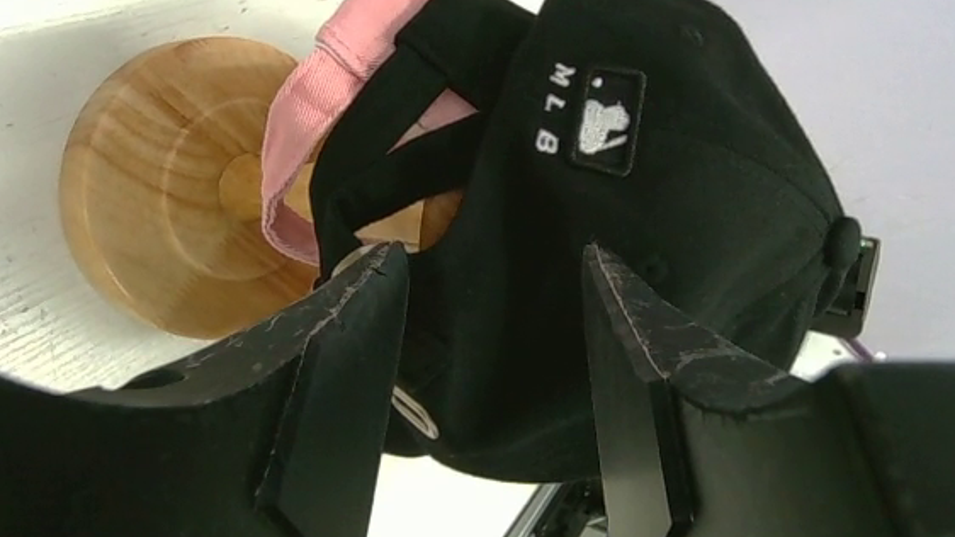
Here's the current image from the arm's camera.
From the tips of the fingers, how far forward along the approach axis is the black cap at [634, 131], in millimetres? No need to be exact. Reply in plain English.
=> Roughly 39 mm ahead of the tips.
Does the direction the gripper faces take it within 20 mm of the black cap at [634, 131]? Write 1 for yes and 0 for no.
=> 0
